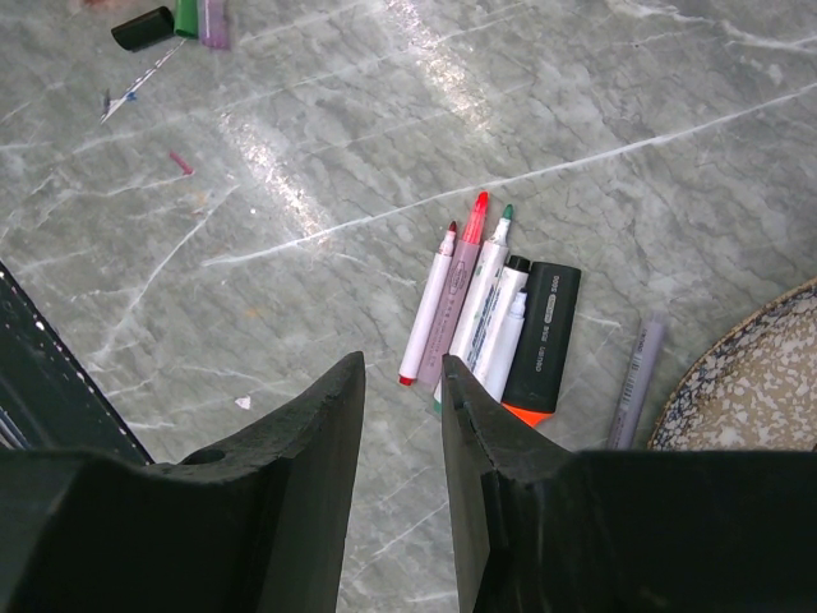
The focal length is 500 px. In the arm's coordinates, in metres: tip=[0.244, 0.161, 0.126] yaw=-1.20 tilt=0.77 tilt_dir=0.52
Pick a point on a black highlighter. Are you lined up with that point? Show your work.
Black highlighter: pixel (534, 379)
Where the gripper would land if it went straight down: (439, 315)
Gap right in the image ~ 0.048 m
Gap up in the image ~ -0.029 m
Image right, in the arm's axes = (cos(yaw), sin(yaw)) = (cos(-1.20), sin(-1.20)) = (0.362, -0.932)
Image up, in the arm's axes = (-sin(yaw), cos(yaw)) = (0.932, 0.362)
Move = gap right * image right + gap up * image up = 0.048 * (0.362, -0.932) + (-0.029) * (0.932, 0.362) = (-0.010, -0.055) m
Goal = tip + move = (0.244, 0.161) + (-0.010, -0.055) = (0.234, 0.106) m
Length of the move = sqrt((-0.010)**2 + (-0.055)**2) = 0.056 m
Lined up (within 0.02 m)? 0.056 >= 0.02, so no
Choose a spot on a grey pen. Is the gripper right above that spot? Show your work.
Grey pen: pixel (651, 335)
Where the gripper would land if it went straight down: (439, 315)
Gap right in the image ~ 0.102 m
Gap up in the image ~ -0.006 m
Image right, in the arm's axes = (cos(yaw), sin(yaw)) = (cos(-1.20), sin(-1.20)) = (0.362, -0.932)
Image up, in the arm's axes = (-sin(yaw), cos(yaw)) = (0.932, 0.362)
Move = gap right * image right + gap up * image up = 0.102 * (0.362, -0.932) + (-0.006) * (0.932, 0.362) = (0.031, -0.097) m
Goal = tip + move = (0.244, 0.161) + (0.031, -0.097) = (0.275, 0.064) m
Length of the move = sqrt(0.031**2 + (-0.097)**2) = 0.102 m
Lined up (within 0.02 m)? 0.102 >= 0.02, so no
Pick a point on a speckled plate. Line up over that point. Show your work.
Speckled plate: pixel (747, 396)
Where the gripper would land if it went straight down: (439, 315)
Gap right in the image ~ 0.149 m
Gap up in the image ~ -0.036 m
Image right, in the arm's axes = (cos(yaw), sin(yaw)) = (cos(-1.20), sin(-1.20)) = (0.362, -0.932)
Image up, in the arm's axes = (-sin(yaw), cos(yaw)) = (0.932, 0.362)
Move = gap right * image right + gap up * image up = 0.149 * (0.362, -0.932) + (-0.036) * (0.932, 0.362) = (0.020, -0.152) m
Goal = tip + move = (0.244, 0.161) + (0.020, -0.152) = (0.264, 0.009) m
Length of the move = sqrt(0.020**2 + (-0.152)**2) = 0.153 m
Lined up before the move (within 0.02 m)? 0.153 >= 0.02, so no
